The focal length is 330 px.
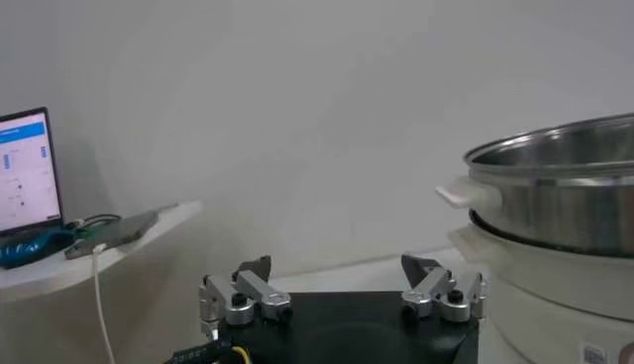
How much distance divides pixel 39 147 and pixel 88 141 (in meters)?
0.093

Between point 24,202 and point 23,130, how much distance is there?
148 millimetres

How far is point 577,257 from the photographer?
25.7cm

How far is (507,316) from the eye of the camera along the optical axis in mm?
354

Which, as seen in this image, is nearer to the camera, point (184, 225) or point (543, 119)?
point (543, 119)

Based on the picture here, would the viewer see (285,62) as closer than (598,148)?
No

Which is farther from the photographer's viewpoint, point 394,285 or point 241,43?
point 241,43

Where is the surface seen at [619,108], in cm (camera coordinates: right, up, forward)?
(54.5, 14.0, 58.6)

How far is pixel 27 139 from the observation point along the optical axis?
0.656 metres

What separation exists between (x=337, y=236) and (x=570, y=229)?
0.473m

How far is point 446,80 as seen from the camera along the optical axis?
0.615m

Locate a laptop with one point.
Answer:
[27, 171]

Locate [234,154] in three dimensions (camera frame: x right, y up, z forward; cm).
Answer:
(-18.3, 6.5, 69.3)

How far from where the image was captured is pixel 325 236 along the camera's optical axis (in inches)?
27.57

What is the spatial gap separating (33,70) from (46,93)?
0.178ft

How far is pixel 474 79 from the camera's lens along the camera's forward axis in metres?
0.609

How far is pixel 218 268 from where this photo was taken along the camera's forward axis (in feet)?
2.445

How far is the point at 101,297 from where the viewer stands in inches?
31.51
